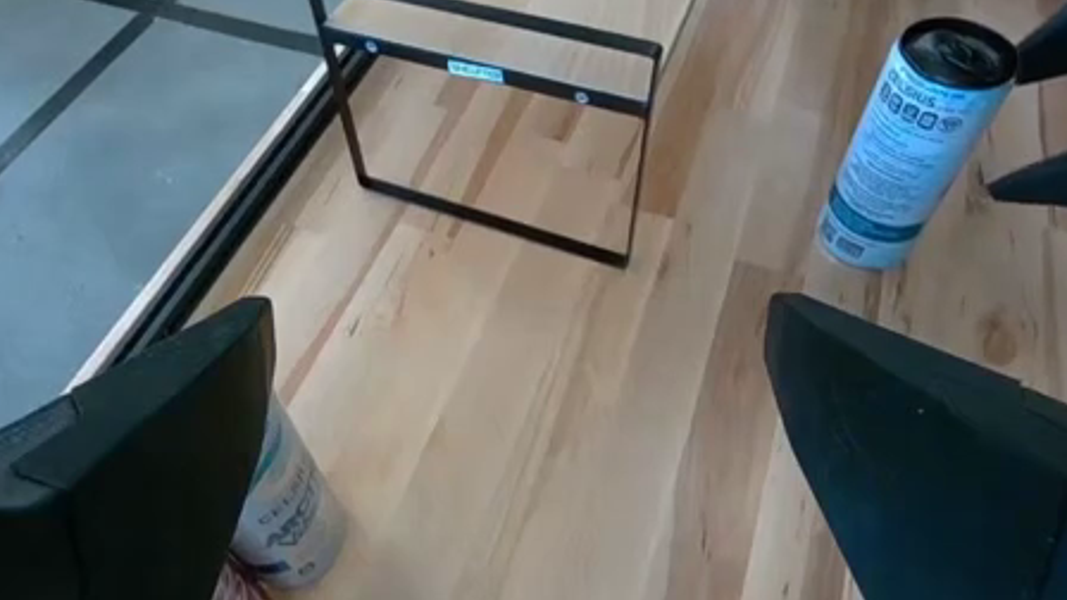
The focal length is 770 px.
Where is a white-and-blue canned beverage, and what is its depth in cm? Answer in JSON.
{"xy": [953, 63], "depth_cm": 38.0}
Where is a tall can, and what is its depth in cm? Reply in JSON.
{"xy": [291, 527], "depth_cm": 34.9}
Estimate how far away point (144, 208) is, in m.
1.74
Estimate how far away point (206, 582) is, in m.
0.09
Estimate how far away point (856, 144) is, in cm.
43.9
